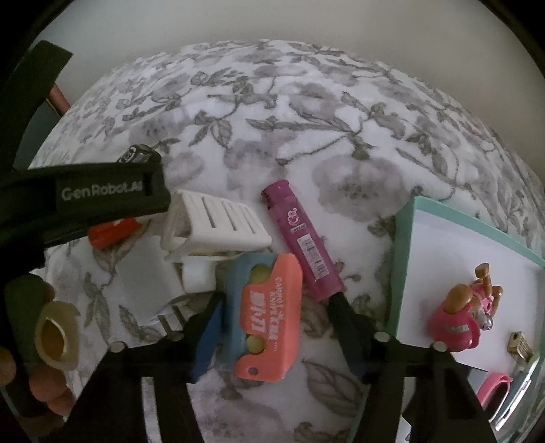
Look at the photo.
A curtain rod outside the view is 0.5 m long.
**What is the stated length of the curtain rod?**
0.5 m

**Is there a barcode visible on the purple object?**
Yes, there is.

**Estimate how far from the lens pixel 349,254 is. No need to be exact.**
Around 0.13 metres

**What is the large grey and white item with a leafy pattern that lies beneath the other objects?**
It is a piece of patterned fabric, such as a bedspread.

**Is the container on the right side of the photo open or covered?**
The container is open at the top.

